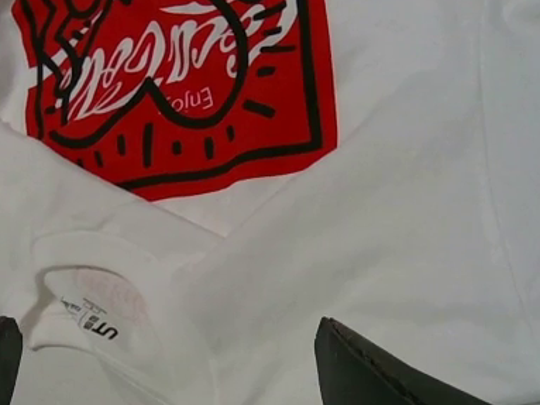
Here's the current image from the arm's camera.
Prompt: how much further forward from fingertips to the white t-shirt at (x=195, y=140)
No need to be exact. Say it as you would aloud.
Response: two hundred four millimetres

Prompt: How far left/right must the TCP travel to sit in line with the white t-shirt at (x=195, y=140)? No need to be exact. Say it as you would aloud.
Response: right: eight millimetres

